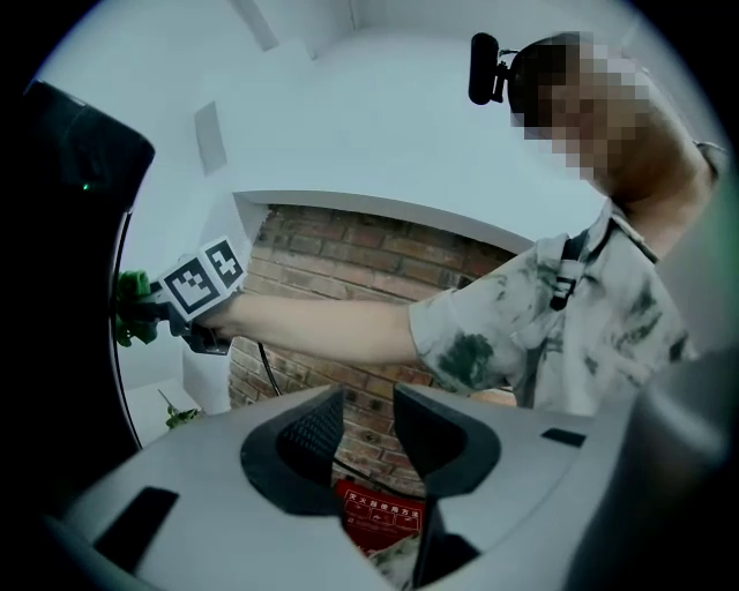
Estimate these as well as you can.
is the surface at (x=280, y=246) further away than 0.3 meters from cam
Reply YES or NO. YES
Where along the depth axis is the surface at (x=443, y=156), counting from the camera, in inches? The depth is 11.5 inches.
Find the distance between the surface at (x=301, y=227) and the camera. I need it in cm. 49.8 centimeters from the camera.
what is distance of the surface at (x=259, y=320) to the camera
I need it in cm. The camera is 20.0 centimeters from the surface at (x=259, y=320).
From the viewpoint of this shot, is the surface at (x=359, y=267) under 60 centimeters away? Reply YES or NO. YES
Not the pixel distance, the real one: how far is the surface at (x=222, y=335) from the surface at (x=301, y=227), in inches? Looks like 15.7 inches.
